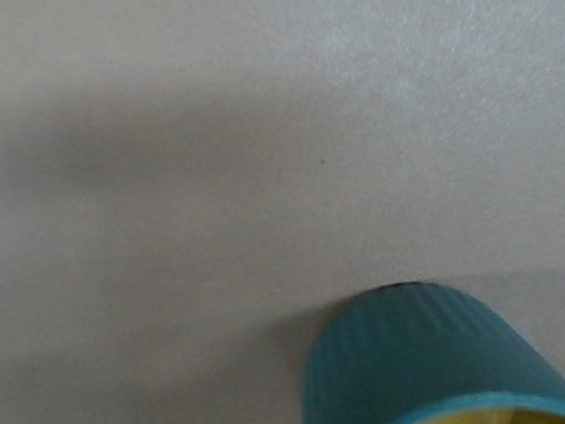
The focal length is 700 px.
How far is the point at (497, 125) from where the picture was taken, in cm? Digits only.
22.0
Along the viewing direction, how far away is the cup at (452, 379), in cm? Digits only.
15.6
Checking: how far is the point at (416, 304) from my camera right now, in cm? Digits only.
20.9
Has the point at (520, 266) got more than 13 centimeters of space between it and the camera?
yes
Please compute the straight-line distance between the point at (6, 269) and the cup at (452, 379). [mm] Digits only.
151
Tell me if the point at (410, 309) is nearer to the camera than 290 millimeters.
yes
